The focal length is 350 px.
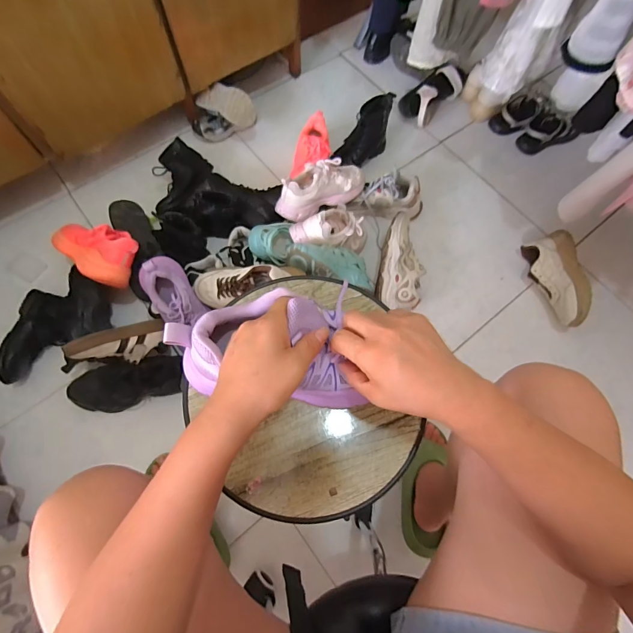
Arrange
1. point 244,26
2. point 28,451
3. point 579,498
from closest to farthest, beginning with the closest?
point 579,498
point 28,451
point 244,26

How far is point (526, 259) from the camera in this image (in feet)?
3.078

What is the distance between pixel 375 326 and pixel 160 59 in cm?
89.5

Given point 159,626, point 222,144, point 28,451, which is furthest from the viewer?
point 222,144

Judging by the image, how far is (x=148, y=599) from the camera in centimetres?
24.0

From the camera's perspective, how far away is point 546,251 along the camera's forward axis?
88.1 centimetres

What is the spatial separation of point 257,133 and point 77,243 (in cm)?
59.3

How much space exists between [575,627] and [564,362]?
67.3 centimetres

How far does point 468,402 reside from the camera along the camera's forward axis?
28.8 centimetres

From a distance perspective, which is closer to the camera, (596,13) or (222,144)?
(596,13)

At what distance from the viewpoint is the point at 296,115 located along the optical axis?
1.076 m

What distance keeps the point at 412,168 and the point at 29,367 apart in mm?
1106

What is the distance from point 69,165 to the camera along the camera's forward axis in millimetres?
946

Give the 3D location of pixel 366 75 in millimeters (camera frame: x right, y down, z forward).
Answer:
(161, -782, 1153)

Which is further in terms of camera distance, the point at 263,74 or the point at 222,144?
the point at 263,74

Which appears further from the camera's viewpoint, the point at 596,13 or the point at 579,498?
the point at 596,13

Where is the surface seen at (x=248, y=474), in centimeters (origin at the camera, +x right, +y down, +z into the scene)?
(-7.3, 17.0, 38.3)

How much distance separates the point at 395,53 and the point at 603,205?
81.8cm

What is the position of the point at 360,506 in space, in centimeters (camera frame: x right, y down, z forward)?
(4.6, 20.2, 37.7)

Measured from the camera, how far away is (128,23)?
2.454 feet

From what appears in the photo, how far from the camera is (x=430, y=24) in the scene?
2.714 ft

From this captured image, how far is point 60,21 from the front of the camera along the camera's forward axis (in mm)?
685

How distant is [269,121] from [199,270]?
0.549 m
